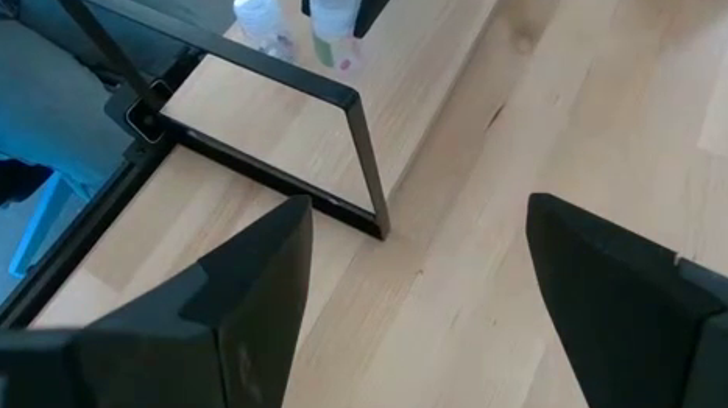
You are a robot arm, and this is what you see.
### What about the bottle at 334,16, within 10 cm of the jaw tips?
no

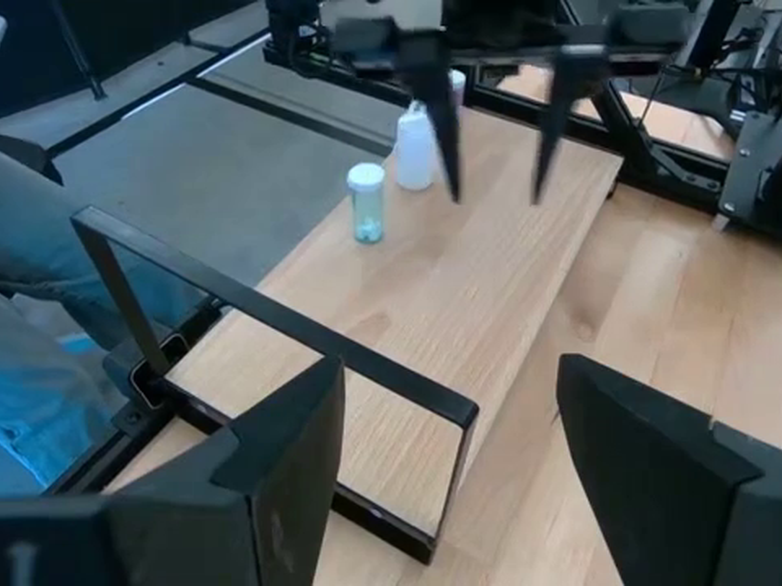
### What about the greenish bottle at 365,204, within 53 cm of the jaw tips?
yes

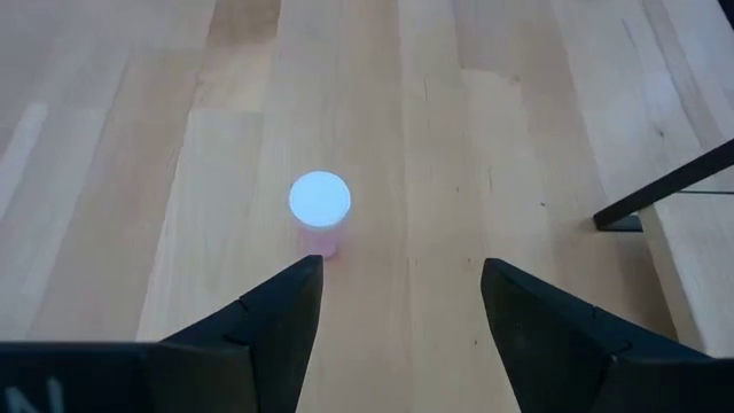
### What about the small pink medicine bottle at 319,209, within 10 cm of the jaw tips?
yes

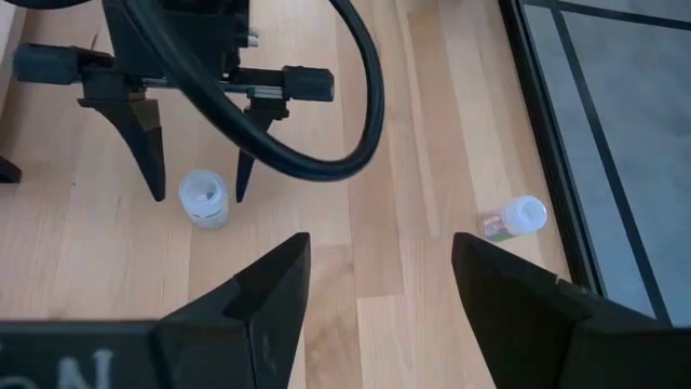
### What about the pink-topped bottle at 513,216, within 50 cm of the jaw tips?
yes

